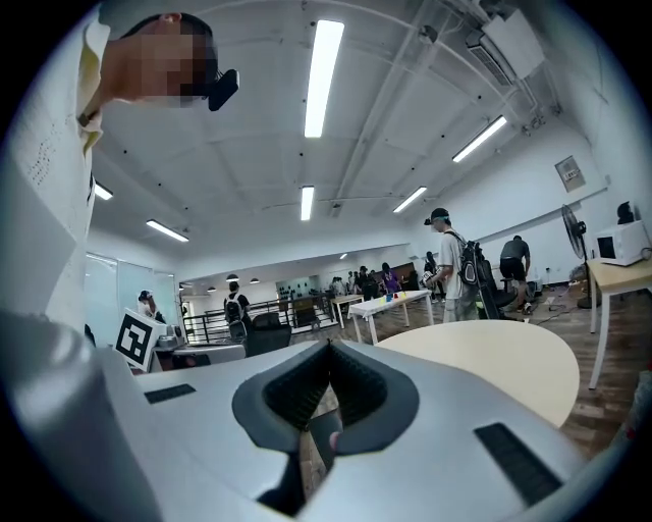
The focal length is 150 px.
(1) How far back from the lens is point (x=389, y=195)? Roughly is fine.
Solution: Approximately 16 ft.
(2) Along the viewing direction, how far away is point (x=314, y=143)? Roughly is fine.
Solution: Approximately 9 ft.
(3) Say how far point (x=314, y=143) is from point (x=312, y=275). Roughly is fine.
Solution: Approximately 17 ft.
(4) How far back from point (x=418, y=146) is point (x=312, y=275) along the optical axis? Roughly is fine.
Solution: Approximately 13 ft.
(5) Quick check: how far is point (x=389, y=195) from point (x=234, y=172)? Roughly is fine.
Solution: Approximately 16 ft.
(6) In this picture, how far from the camera is point (x=291, y=163)? Roughly is fine.
Solution: Approximately 11 ft.
(7) Estimate the camera's range to point (x=234, y=172). Roughly is fine.
Solution: Approximately 10 ft.
